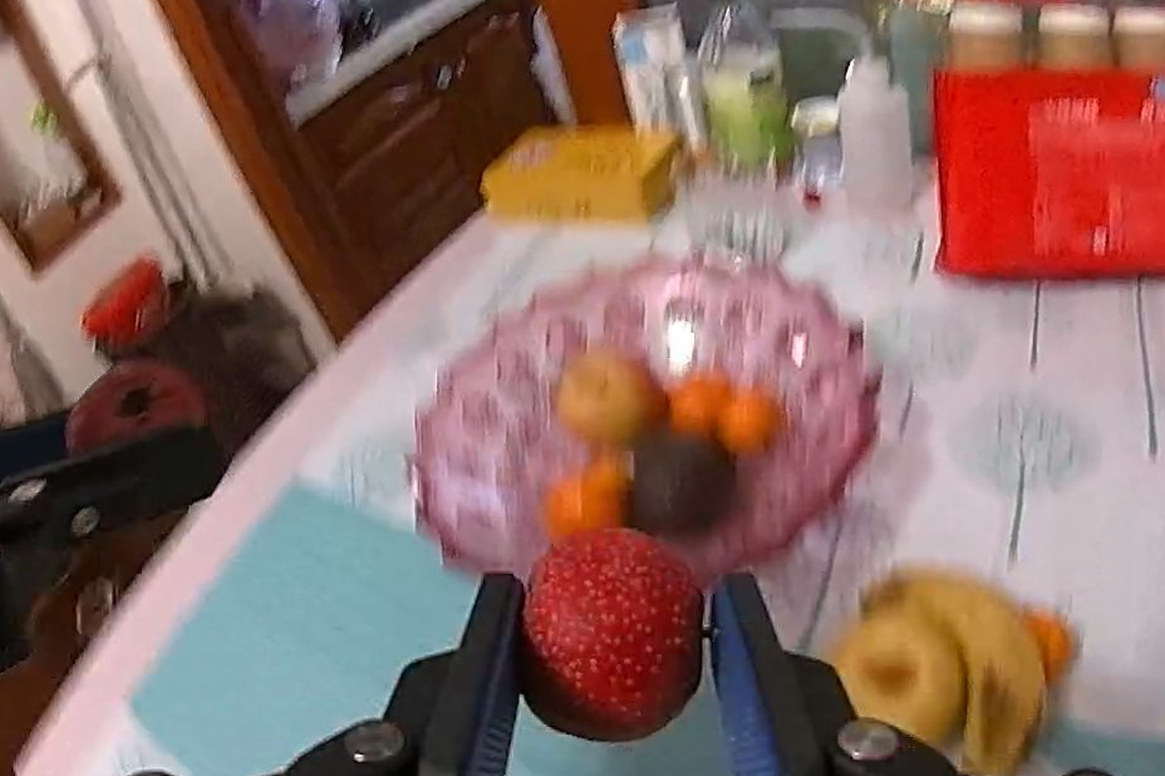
Rebuilding this photo as paper cutout layers, should the small red fruit seen at 610,614 be placed in front of the small orange seen at 750,421?
Answer: yes
Would an on-camera flash light the small red fruit seen at 610,614 more strongly than the small orange seen at 750,421?
Answer: yes
